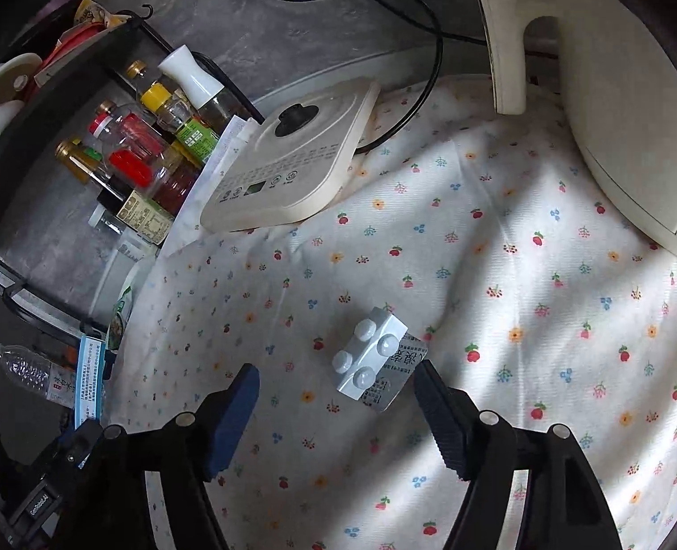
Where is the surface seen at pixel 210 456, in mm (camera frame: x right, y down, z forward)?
(-37, 51, 59)

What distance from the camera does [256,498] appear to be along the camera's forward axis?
4.77 inches

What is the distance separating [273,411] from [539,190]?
208 mm

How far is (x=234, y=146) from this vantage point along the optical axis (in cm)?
33.7

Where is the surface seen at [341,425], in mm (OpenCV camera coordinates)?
(2, 77, 126)

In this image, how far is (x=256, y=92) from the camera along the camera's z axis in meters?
0.341

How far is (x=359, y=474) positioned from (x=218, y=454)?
7.5 centimetres

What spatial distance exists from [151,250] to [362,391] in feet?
1.377

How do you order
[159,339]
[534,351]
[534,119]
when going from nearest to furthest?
[534,351] → [534,119] → [159,339]

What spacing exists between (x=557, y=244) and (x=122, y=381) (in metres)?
0.391

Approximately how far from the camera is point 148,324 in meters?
0.252

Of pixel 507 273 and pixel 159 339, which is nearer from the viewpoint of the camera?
pixel 507 273

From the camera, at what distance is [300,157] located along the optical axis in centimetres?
22.3

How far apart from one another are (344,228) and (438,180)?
0.074 meters

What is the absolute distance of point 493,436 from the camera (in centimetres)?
6.0

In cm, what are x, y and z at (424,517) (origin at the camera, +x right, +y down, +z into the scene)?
(4.0, 11.0, 8.3)

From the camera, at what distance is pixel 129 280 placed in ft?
1.164

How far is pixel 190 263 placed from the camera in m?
0.260

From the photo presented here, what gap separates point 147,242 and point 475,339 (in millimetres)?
461

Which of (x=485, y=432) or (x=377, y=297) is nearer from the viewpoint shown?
(x=485, y=432)

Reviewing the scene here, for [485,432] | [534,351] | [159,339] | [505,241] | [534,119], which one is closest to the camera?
[485,432]

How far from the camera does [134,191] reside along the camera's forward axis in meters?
0.297
